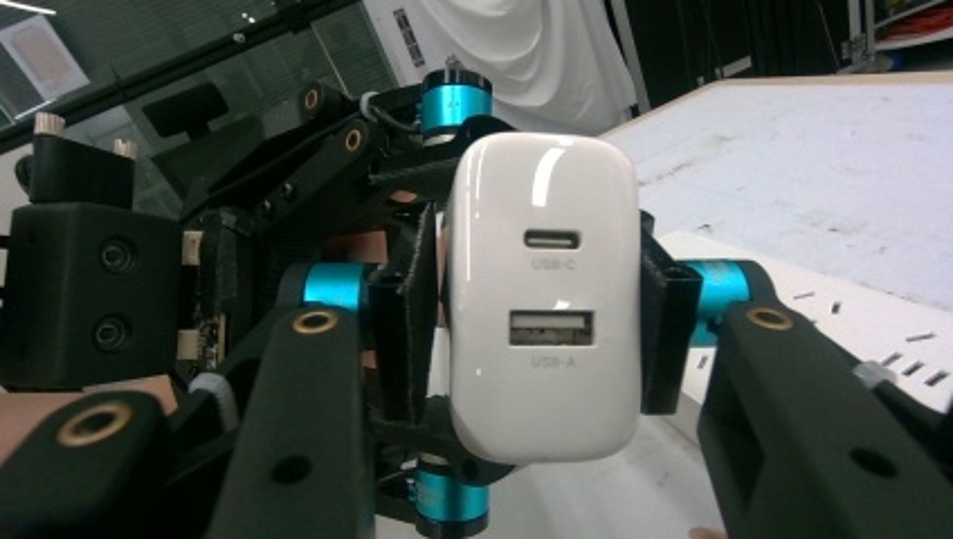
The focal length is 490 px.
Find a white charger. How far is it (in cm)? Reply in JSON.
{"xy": [545, 198], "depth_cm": 7.2}
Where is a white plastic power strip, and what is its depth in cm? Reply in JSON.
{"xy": [895, 331], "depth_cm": 16.9}
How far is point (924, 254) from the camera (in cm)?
23.5
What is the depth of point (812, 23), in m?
1.224
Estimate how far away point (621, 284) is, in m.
0.070
